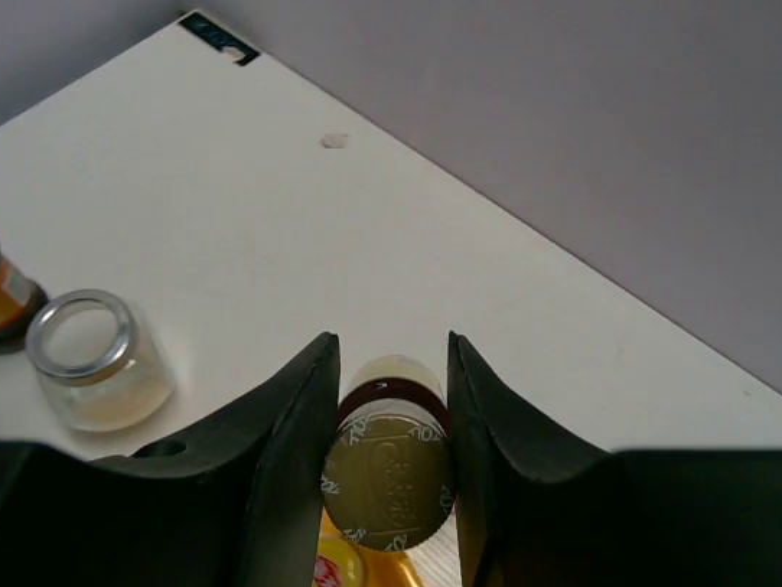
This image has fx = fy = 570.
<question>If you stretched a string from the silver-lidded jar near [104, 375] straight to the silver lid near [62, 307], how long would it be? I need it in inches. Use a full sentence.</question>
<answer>Going straight from the silver-lidded jar near [104, 375] to the silver lid near [62, 307] covers 2.4 inches.</answer>
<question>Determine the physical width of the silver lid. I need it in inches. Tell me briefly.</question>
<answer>The breadth of the silver lid is about 2.8 inches.</answer>
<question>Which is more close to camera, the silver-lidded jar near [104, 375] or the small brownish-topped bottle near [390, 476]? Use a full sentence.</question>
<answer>Of the silver-lidded jar near [104, 375] and the small brownish-topped bottle near [390, 476], the lower depth value goes to the small brownish-topped bottle.</answer>
